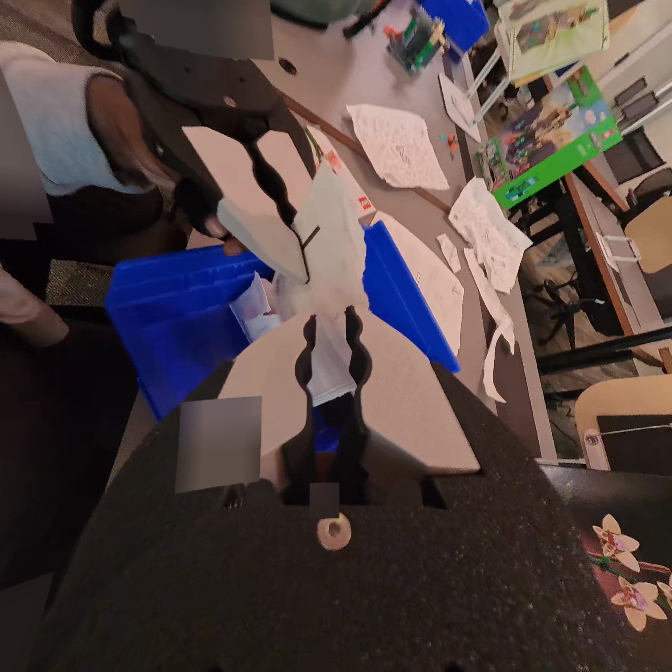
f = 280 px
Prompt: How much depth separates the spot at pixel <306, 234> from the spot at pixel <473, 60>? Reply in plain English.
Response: About 3.03 metres further away.

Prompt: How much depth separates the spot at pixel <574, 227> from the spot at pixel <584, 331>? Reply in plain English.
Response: About 1.19 metres further away.

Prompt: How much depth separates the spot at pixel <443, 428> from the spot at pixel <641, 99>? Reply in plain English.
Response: About 3.70 metres further away.

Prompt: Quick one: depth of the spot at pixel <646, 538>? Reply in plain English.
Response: That's 0.25 metres.

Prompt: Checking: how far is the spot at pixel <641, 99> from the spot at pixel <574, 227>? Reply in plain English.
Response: I get 4.15 metres.

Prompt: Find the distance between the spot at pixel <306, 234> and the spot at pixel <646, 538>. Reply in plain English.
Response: The distance is about 0.38 metres.

